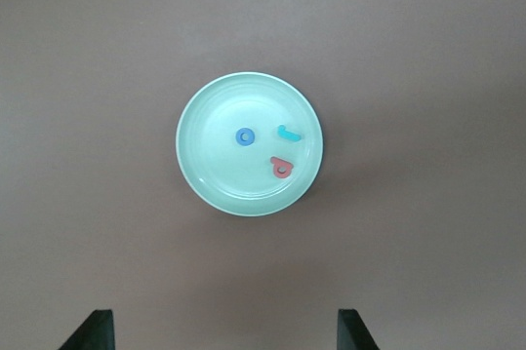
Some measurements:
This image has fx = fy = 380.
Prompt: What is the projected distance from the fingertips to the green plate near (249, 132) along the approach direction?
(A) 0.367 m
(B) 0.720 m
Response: A

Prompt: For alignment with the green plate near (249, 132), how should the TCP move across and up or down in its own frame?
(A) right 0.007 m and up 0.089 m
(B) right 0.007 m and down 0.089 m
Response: A

